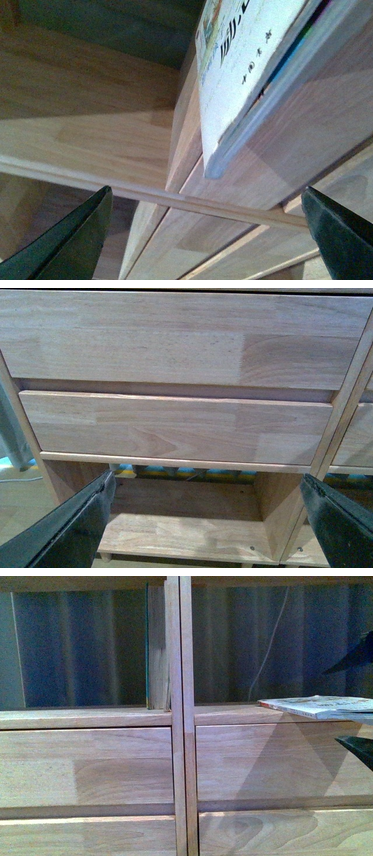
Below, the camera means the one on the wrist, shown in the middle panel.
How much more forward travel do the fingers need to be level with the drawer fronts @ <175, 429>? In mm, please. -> Depth-wise, along the approach, the drawer fronts @ <175, 429> lies in front of the fingers by 290 mm.
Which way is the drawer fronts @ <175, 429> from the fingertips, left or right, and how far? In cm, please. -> The left-right offset of the drawer fronts @ <175, 429> with respect to the end effector is 2.7 cm left.
